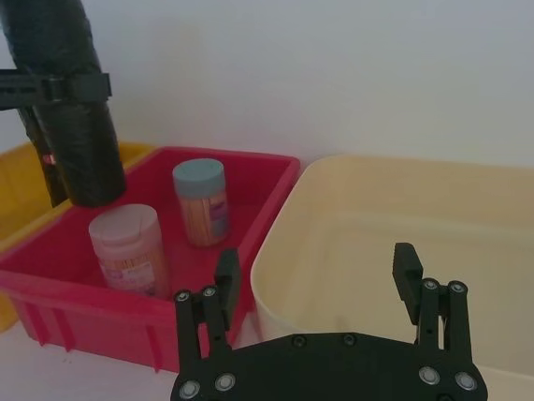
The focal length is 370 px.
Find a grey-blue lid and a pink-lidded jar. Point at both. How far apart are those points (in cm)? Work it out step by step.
Grey-blue lid: at (198, 178), depth ~ 33.3 cm
Pink-lidded jar: at (125, 234), depth ~ 26.1 cm
Difference across the image ~ 5.1 cm
Depth difference = 33.3 - 26.1 = 7.2 cm
Straight-line distance = sqrt(difference across the image**2 + depth difference**2) = sqrt(5.1**2 + 7.2**2) = 8.8 cm
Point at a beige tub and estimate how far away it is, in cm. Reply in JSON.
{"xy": [510, 231], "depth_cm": 37.1}
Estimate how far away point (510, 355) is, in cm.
25.6
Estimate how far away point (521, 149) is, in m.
0.36
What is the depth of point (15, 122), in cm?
49.7
